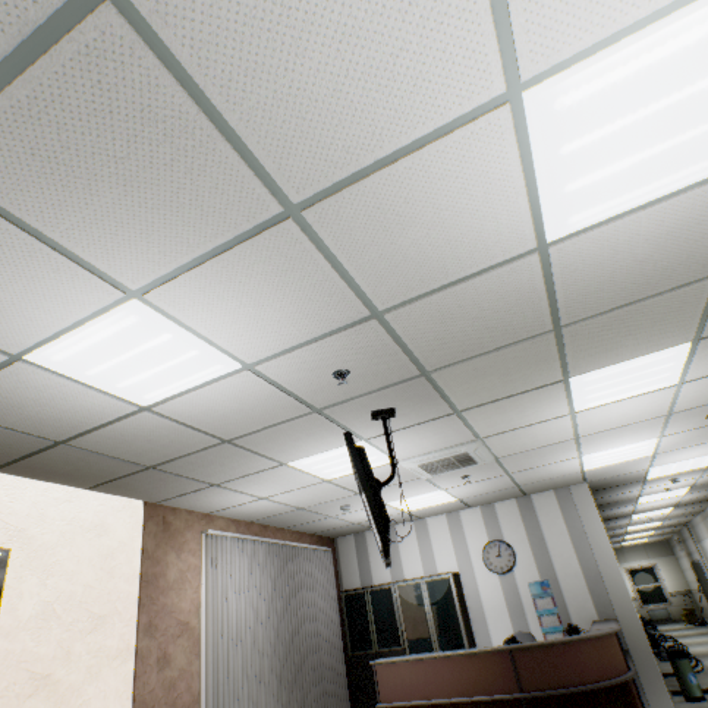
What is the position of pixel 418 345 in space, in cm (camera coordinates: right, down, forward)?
(45, -5, 338)

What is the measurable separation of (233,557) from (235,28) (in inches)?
260

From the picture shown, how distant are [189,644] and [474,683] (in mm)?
3376

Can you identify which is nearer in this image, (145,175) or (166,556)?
(145,175)

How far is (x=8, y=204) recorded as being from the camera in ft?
6.22

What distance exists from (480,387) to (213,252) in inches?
106

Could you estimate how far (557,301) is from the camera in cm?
317

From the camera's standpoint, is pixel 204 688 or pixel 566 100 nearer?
pixel 566 100

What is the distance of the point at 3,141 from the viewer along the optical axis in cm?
168

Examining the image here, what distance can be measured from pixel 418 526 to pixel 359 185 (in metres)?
8.32

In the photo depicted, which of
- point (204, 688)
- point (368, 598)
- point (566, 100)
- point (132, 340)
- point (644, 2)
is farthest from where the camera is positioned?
point (368, 598)

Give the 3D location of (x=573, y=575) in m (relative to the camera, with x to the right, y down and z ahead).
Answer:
(3.64, 3.70, 7.82)

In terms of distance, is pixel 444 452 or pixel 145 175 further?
pixel 444 452

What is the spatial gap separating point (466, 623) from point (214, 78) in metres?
8.68

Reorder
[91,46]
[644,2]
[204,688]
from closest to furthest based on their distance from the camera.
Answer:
[91,46], [644,2], [204,688]

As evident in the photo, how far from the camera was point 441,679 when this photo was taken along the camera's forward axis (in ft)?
16.6

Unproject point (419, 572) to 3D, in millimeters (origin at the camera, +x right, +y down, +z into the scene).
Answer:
(1249, 4190, 8827)

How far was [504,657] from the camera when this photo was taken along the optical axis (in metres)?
4.92

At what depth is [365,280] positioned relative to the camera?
8.78 ft

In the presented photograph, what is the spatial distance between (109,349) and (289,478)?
3327 millimetres

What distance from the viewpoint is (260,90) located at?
1.69 meters

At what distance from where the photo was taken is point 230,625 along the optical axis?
6.08m

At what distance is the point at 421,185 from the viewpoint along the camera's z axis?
217 centimetres
